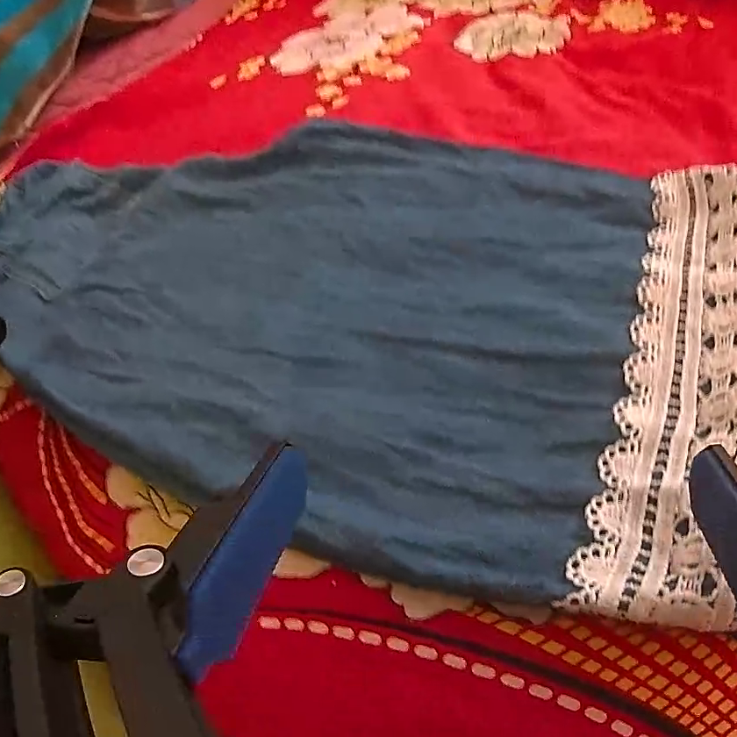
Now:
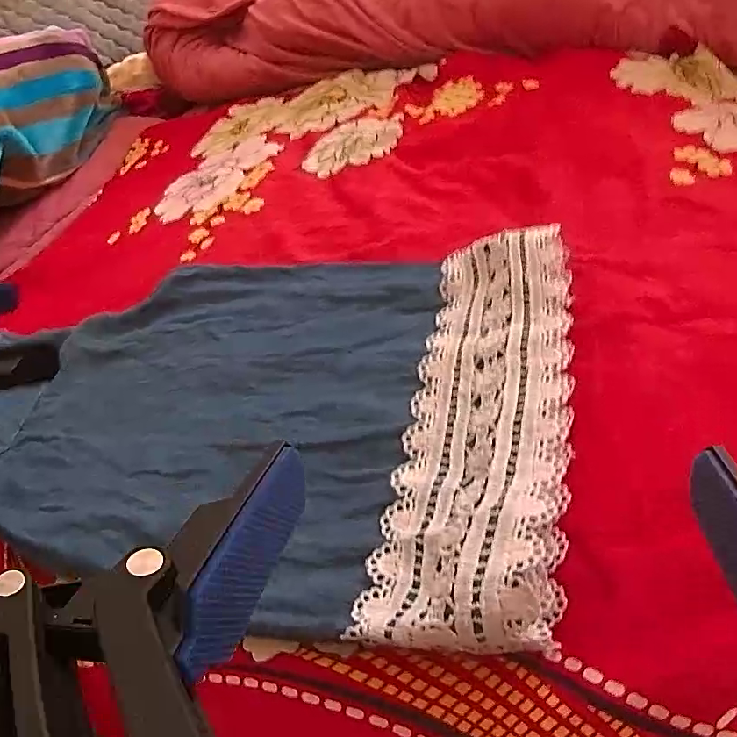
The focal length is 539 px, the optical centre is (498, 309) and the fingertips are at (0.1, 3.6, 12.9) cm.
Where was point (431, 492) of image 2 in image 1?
[661, 437]
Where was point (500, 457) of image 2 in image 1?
out of view
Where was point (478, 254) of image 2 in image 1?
[697, 180]
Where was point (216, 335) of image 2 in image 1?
[360, 201]
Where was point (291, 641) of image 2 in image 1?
[464, 597]
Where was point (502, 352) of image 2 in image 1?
out of view
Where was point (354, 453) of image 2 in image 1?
[552, 373]
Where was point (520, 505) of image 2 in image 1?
out of view
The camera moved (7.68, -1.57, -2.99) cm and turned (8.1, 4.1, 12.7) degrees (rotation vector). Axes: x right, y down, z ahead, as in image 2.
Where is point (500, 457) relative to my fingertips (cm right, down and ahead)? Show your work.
In image 1: out of view, so can't triangulate
Depth by eye: about 19.1 cm
Right of the camera: about 0.1 cm
Down from the camera: about 5.4 cm
From the fingertips = (right, down, depth) - fingertips = (0.1, 5.4, 19.1) - (0.1, 3.6, 12.9) = (0.0, 1.8, 6.2) cm
Between the fingers? no
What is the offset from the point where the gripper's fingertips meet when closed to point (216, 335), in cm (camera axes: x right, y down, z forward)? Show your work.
In image 1: (360, 201)
Lens distortion: too large to triangulate
Depth by eye: about 29.6 cm
Right of the camera: about -17.2 cm
Down from the camera: about 1.6 cm
From the fingertips = (right, down, depth) - fingertips = (-17.2, 1.6, 29.6) - (0.1, 3.6, 12.9) = (-17.3, -2.0, 16.7) cm
Between the fingers? no
